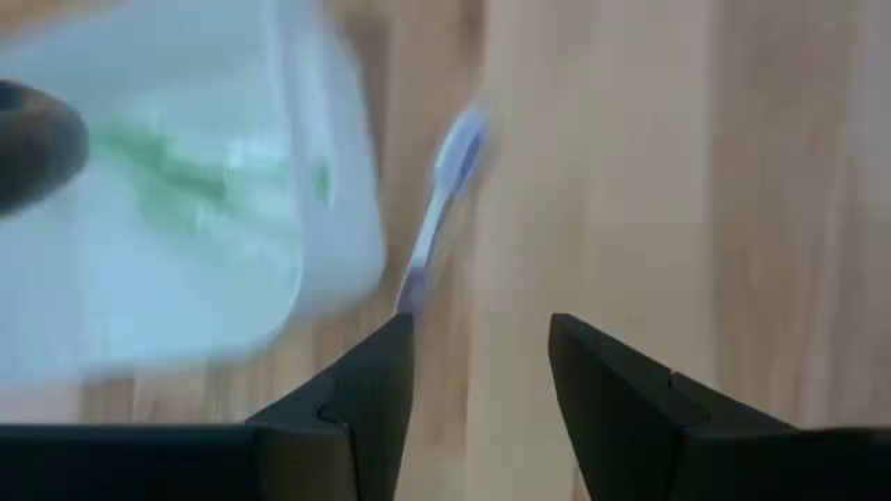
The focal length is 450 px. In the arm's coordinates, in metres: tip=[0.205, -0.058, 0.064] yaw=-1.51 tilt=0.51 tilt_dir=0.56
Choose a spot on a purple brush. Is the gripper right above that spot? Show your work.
Purple brush: at (444, 195)
Where the gripper would land: (524, 319)
Gap right in the picture ≈ -0.032 m
Gap up in the picture ≈ 0.053 m
Picture right, in the arm's axes = (cos(yaw), sin(yaw)) = (cos(-1.51), sin(-1.51)) = (0.061, -0.998)
Picture up, in the arm's axes = (-sin(yaw), cos(yaw)) = (0.998, 0.061)
Move = gap right × picture right + gap up × picture up = -0.032 × (0.061, -0.998) + 0.053 × (0.998, 0.061) = (0.051, 0.035) m
Goal = tip + move = (0.205, -0.058) + (0.051, 0.035) = (0.256, -0.023) m
Length of the move = √(0.051² + 0.035²) = 0.062 m
Lined up (within 0.02 m)? 0.062 ≥ 0.02, so no
